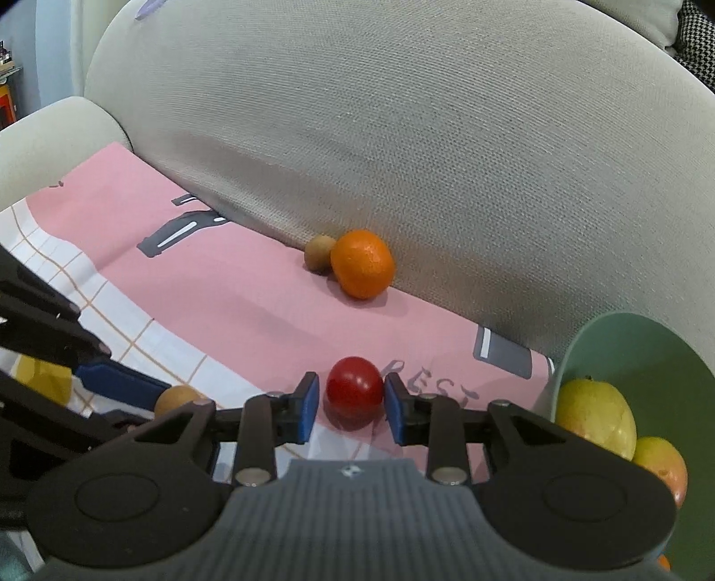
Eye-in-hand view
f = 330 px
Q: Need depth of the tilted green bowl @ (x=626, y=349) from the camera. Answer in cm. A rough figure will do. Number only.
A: 15
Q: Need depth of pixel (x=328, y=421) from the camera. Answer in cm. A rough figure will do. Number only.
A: 16
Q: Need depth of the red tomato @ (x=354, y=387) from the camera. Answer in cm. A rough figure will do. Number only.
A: 14
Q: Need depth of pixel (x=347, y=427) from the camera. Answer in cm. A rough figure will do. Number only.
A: 16
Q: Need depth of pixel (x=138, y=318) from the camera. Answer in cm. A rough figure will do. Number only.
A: 18
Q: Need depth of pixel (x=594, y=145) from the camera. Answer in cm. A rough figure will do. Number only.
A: 16
